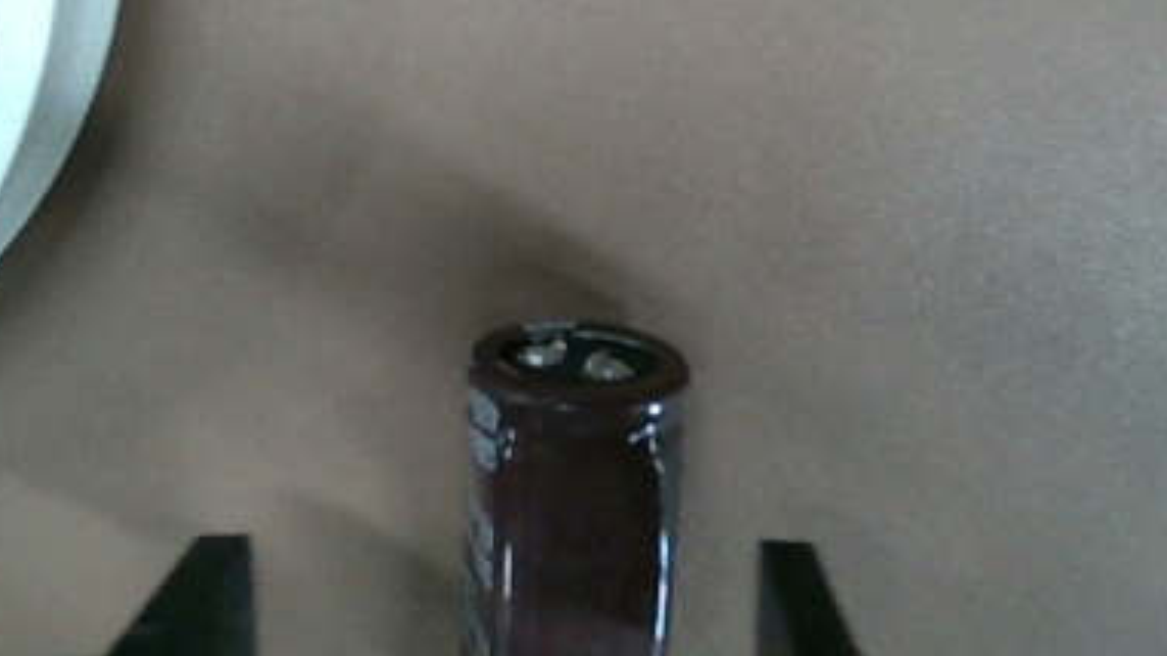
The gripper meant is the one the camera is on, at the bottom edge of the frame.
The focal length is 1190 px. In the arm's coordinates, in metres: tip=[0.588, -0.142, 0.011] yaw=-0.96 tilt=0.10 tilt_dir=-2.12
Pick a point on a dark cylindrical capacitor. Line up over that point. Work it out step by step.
Dark cylindrical capacitor: pixel (571, 574)
Going straight down, the gripper lands at: (501, 630)
Offset right in the image ≈ 0.010 m
Offset up in the image ≈ 0.015 m
Image right, in the arm's axes = (cos(yaw), sin(yaw)) = (cos(-0.96), sin(-0.96)) = (0.574, -0.819)
Image up, in the arm's axes = (-sin(yaw), cos(yaw)) = (0.819, 0.574)
Move = offset right × image right + offset up × image up = 0.010 × (0.574, -0.819) + 0.015 × (0.819, 0.574) = (0.018, 0.000) m
Target = tip + move = (0.588, -0.142) + (0.018, 0.000) = (0.606, -0.142) m
Distance to move = √(0.018² + 0.000²) = 0.018 m
Lined up already (within 0.02 m)? 0.018 < 0.02, so yes
